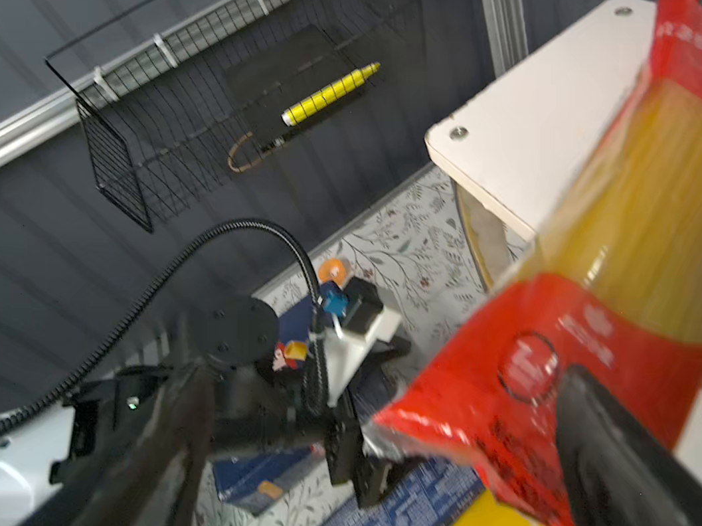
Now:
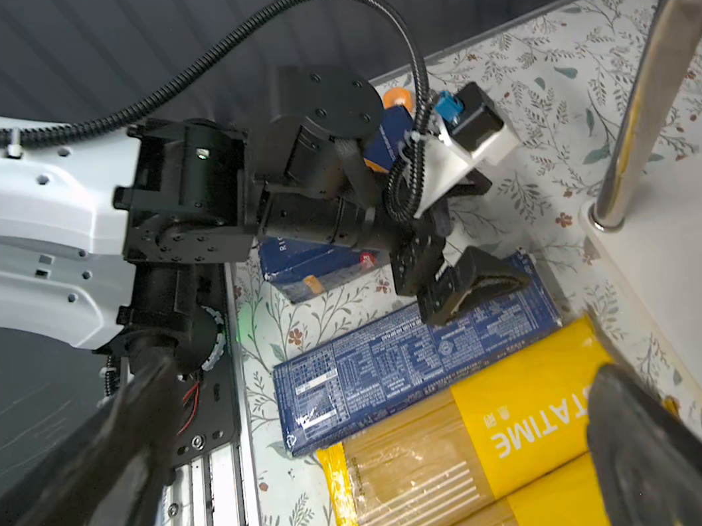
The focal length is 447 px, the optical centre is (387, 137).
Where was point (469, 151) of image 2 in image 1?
[362, 335]
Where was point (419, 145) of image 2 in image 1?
[318, 343]
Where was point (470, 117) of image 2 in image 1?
[354, 308]
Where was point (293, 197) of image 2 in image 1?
[218, 422]
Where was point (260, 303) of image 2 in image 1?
[224, 525]
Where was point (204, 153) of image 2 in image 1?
[134, 401]
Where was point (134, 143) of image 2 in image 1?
[69, 413]
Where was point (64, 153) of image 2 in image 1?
[4, 443]
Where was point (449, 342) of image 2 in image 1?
[403, 515]
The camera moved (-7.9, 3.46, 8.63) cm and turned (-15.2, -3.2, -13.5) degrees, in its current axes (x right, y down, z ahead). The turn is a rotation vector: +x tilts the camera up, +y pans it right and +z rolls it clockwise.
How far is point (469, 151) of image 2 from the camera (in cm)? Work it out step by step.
In image 1: (362, 335)
Lens distortion: small, but non-square pixels can throw off triangulation
Depth ≈ 30.6 cm
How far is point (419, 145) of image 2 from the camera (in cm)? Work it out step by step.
In image 1: (318, 343)
Lens distortion: small, but non-square pixels can throw off triangulation
Depth ≈ 30.0 cm
